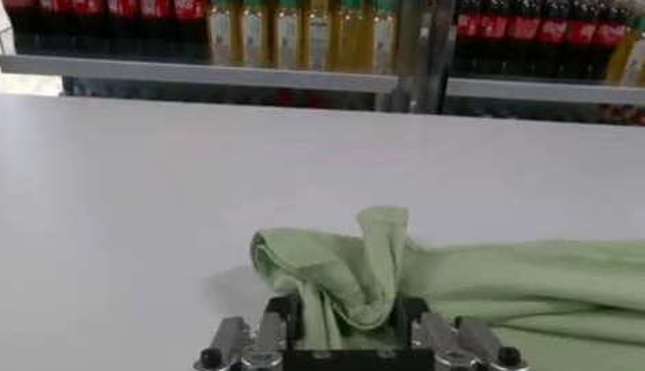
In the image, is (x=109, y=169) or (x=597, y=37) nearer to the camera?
(x=109, y=169)

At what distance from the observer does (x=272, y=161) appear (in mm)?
409

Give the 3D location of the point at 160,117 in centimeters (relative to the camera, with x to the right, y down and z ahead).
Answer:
(-17.3, -7.1, 47.7)

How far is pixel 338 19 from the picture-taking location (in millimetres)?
1023

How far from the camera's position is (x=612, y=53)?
1.087 m

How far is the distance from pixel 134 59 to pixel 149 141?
678 mm

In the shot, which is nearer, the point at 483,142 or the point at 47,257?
the point at 47,257

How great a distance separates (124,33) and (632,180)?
3.226 feet

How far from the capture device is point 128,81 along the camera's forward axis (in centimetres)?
125.8

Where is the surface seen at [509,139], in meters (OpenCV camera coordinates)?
(0.207, -0.050, 0.497)

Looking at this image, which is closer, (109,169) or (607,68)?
(109,169)

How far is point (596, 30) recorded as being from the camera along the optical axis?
1058 mm

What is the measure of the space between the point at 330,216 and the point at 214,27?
2.601 ft

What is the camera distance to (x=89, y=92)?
126.1 centimetres

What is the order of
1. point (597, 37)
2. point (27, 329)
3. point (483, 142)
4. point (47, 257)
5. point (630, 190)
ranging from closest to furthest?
point (27, 329), point (47, 257), point (630, 190), point (483, 142), point (597, 37)

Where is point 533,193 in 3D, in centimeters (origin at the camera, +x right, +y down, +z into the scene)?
(18.7, 0.7, 39.7)

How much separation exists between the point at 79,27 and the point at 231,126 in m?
0.725

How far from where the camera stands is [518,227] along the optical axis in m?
0.343

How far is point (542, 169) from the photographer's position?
437 millimetres

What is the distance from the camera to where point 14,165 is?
36.4 centimetres

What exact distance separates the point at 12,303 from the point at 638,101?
1.323m

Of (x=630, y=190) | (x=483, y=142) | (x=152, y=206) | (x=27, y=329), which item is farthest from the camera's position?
(x=483, y=142)

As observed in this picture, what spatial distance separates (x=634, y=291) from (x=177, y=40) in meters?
0.994
